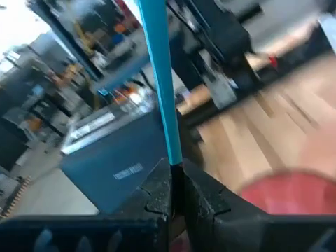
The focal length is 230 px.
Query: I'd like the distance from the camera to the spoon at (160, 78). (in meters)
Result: Approximately 0.075 meters
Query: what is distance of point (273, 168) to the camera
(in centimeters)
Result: Approximately 37.2 centimeters
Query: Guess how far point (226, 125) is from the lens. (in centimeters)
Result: Approximately 51.2 centimeters
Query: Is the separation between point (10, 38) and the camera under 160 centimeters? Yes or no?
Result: No
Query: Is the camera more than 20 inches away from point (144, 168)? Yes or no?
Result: No
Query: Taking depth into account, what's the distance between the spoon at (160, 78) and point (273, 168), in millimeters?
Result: Approximately 353 millimeters
